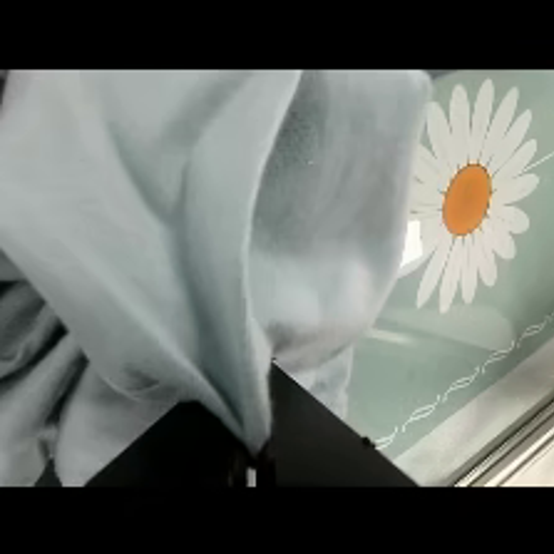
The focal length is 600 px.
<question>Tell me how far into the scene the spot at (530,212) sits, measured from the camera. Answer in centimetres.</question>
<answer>About 36.0 centimetres from the camera.</answer>
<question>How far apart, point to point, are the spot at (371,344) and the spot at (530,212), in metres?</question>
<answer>About 0.136 metres apart.</answer>
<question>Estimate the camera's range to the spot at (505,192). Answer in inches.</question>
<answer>Roughly 13.4 inches from the viewpoint.</answer>
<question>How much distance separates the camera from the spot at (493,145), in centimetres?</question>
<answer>That's 32.3 centimetres.</answer>
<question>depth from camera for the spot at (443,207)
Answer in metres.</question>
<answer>Maybe 0.313 metres.</answer>
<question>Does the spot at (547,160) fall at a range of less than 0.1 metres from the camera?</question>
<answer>No.</answer>
